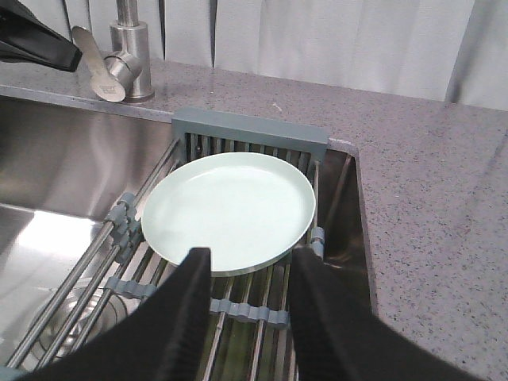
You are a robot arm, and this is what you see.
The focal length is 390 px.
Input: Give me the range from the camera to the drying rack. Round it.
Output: ~38 centimetres
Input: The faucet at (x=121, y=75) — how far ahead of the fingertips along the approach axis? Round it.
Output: ~37 centimetres
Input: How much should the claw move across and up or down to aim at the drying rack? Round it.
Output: left by 0 centimetres, down by 18 centimetres
